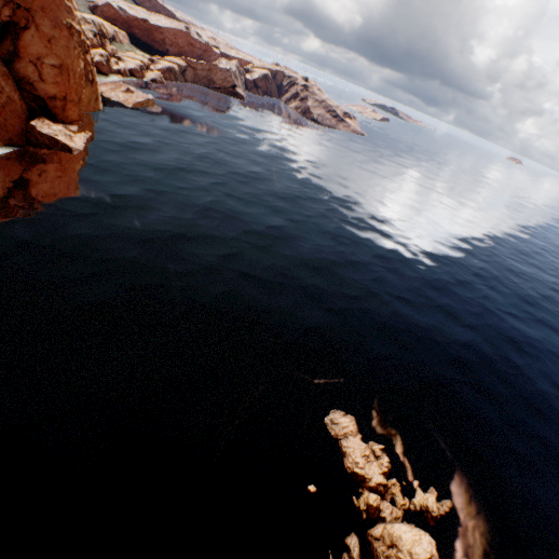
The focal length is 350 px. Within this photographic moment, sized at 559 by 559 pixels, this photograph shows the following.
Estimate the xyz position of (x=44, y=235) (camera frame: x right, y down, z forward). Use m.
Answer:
(-21.62, -4.04, 31.69)

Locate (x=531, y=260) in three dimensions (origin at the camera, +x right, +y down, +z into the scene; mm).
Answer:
(55903, -4230, 77399)

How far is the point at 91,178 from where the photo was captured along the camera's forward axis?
4275cm

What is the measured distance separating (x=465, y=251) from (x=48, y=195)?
223ft

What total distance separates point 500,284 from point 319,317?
41606mm

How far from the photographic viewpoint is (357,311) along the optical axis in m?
38.7

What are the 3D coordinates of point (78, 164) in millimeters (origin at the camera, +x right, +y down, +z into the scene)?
(-25893, -14793, 44541)

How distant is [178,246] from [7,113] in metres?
28.3

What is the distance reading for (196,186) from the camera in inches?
2011

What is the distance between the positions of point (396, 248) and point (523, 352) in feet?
74.7

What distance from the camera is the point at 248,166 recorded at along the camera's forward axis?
65492 mm

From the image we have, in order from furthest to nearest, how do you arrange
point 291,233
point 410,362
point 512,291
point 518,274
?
point 518,274, point 512,291, point 291,233, point 410,362

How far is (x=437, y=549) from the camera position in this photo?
68.0 feet

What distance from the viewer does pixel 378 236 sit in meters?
58.7

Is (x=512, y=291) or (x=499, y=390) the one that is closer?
(x=499, y=390)

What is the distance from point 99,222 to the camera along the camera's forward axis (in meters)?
36.1

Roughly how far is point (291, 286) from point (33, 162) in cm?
3418

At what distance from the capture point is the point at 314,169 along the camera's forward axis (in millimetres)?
78416

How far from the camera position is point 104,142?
5254 centimetres

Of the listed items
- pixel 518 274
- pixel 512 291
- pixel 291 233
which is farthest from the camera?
pixel 518 274

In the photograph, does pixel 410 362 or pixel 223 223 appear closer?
pixel 410 362

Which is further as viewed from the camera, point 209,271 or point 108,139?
point 108,139

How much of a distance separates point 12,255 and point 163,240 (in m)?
13.2
